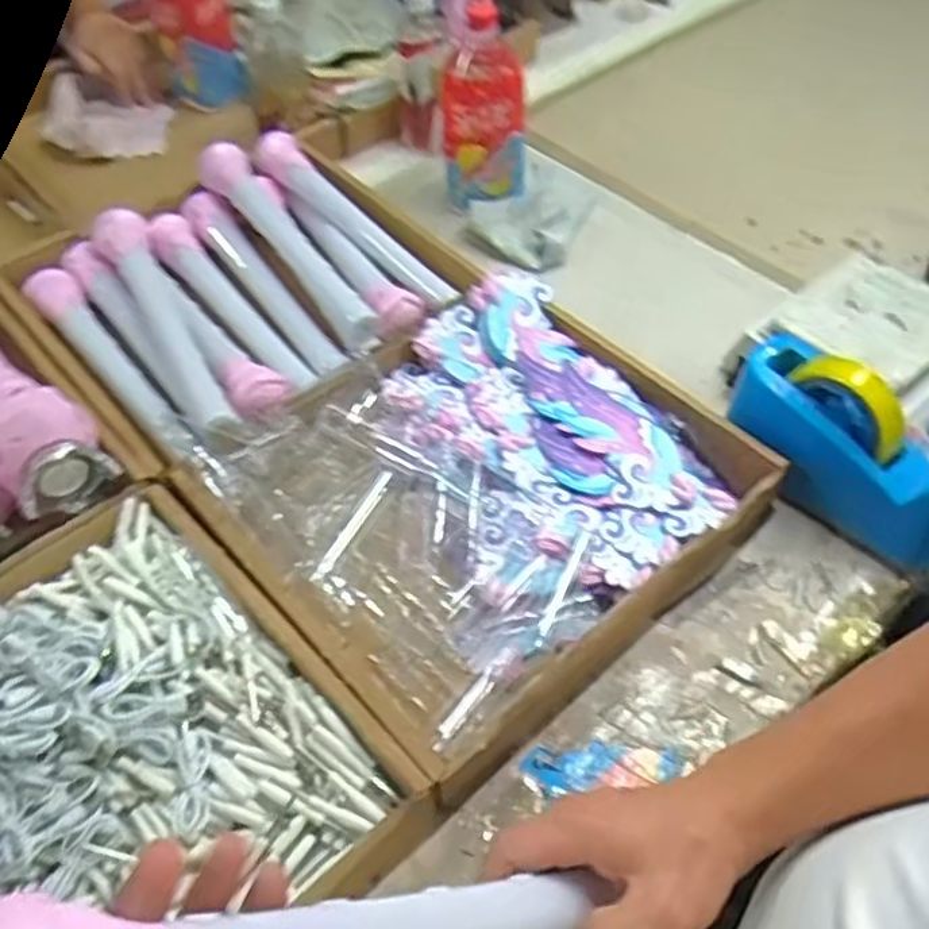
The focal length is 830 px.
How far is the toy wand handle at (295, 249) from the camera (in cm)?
86.2
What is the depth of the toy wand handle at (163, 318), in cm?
78.2
